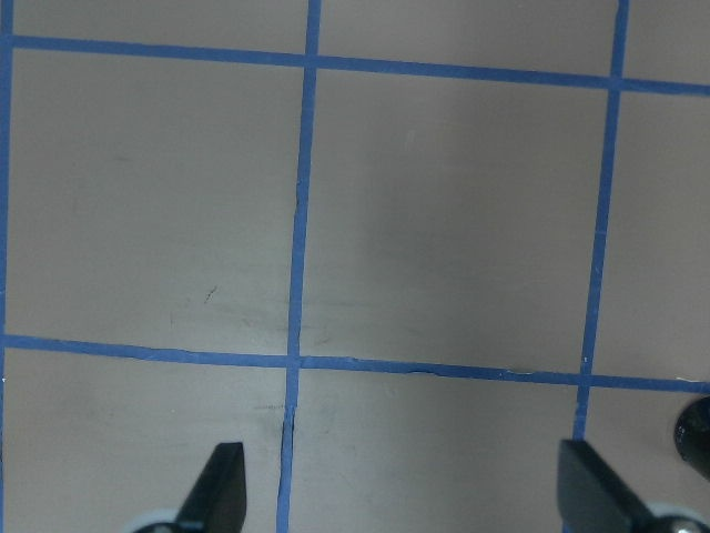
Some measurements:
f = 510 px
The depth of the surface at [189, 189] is 0.410 meters.
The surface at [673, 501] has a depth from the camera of 0.433 meters.
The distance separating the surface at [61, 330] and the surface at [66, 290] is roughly 0.033 meters.
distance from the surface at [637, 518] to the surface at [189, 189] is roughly 0.376 meters
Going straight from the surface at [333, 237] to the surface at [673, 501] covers 0.365 meters.
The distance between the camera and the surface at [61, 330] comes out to 0.418 meters.
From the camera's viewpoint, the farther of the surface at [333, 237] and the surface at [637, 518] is the surface at [333, 237].
